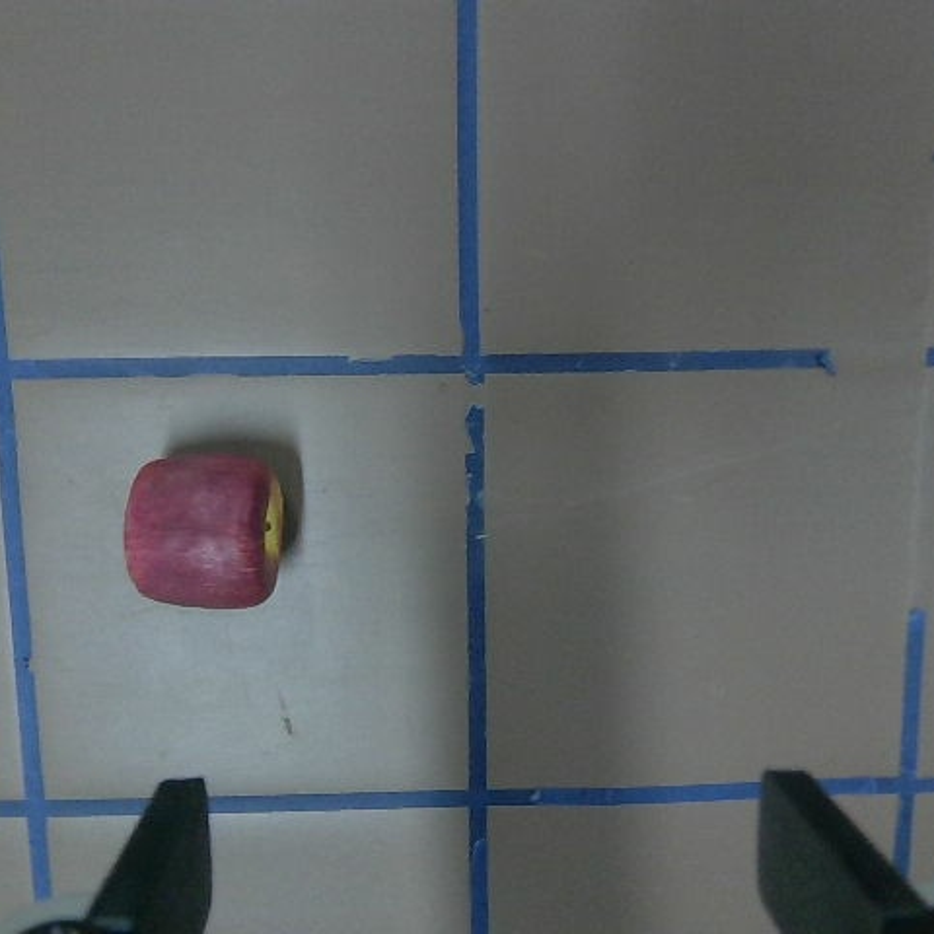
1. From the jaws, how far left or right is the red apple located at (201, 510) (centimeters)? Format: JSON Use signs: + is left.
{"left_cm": 10.8}
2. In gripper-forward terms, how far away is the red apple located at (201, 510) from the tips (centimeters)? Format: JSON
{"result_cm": 25.6}
